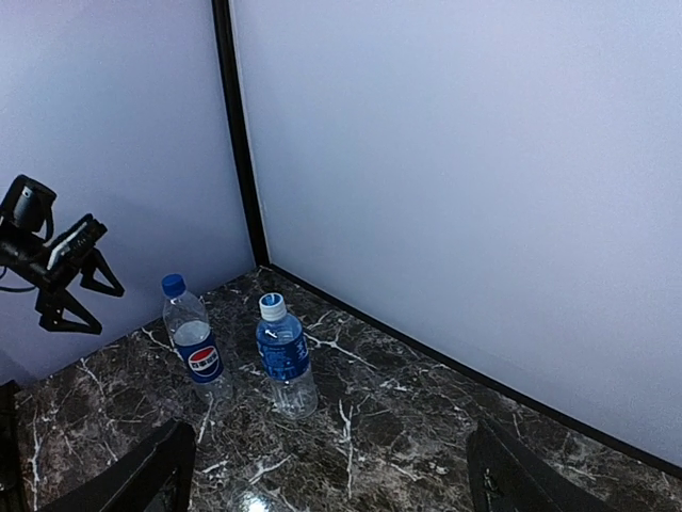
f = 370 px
Q1. Would the test x > width / 2 evaluate to true for the blue cap at [174, 283]?
A1. No

Q2. Ignoring the half of the frame that the blue cap at [174, 283] is in, which half remains to look at, left or right?
A2. Right

